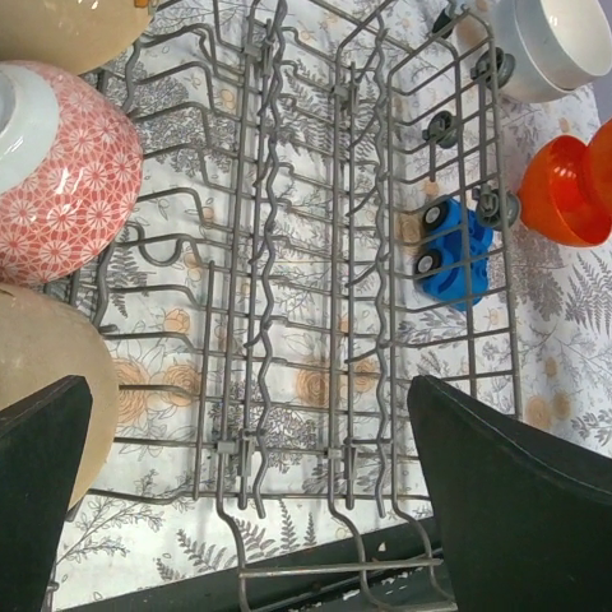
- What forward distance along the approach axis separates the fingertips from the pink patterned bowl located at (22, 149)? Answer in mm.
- Around 116 millimeters.
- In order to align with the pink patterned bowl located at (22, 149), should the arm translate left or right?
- Left.
